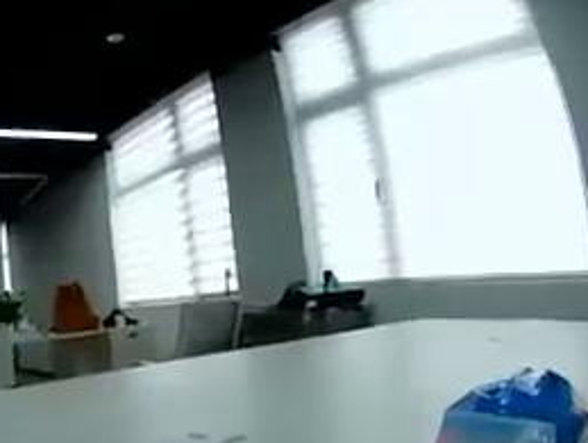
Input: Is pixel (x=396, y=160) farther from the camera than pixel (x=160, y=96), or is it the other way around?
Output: pixel (x=160, y=96)
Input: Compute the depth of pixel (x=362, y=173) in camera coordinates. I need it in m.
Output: about 2.92 metres
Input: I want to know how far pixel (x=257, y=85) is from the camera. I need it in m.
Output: about 3.48 metres
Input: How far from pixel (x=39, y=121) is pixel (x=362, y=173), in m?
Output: about 3.08 metres
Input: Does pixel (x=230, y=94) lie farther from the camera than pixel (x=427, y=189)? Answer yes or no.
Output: yes
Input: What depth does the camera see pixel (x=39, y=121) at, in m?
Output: about 4.11 metres
